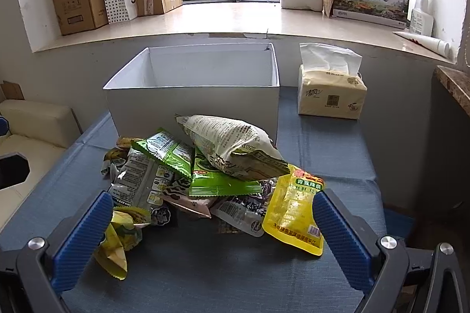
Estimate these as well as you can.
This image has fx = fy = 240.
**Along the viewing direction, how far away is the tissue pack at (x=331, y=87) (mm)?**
413 mm, roughly.

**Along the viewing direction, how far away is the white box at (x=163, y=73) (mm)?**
570 mm, roughly.

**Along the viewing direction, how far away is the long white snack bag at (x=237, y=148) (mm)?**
234 mm, roughly.

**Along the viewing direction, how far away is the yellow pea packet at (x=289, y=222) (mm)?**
259 mm, roughly.

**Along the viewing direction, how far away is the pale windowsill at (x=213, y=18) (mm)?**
699 mm, roughly.

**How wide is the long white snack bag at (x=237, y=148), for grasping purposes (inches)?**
Looks like 2.2 in.

